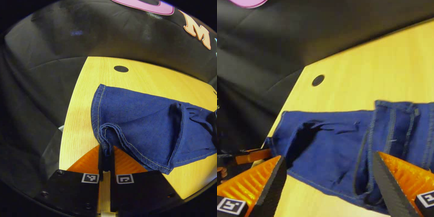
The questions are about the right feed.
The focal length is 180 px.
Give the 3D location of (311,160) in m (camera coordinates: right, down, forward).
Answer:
(-0.033, 0.141, 0.404)

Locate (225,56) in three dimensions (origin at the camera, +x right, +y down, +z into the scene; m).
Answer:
(-0.462, -0.252, 0.696)

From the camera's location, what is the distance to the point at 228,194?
0.09 m

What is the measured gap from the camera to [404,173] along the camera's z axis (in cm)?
11.3

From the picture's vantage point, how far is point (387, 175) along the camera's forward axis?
11.3 centimetres

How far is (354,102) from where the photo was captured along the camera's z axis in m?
0.45

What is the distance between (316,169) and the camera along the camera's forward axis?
379mm

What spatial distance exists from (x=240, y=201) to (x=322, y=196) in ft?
0.97

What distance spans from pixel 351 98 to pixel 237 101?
77.4cm

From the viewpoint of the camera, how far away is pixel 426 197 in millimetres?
74

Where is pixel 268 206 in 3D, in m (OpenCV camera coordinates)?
(-0.035, 0.071, 0.092)

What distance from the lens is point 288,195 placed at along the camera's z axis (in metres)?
0.39

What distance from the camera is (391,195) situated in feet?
0.32

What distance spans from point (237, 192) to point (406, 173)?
114mm

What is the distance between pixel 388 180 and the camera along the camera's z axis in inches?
4.24
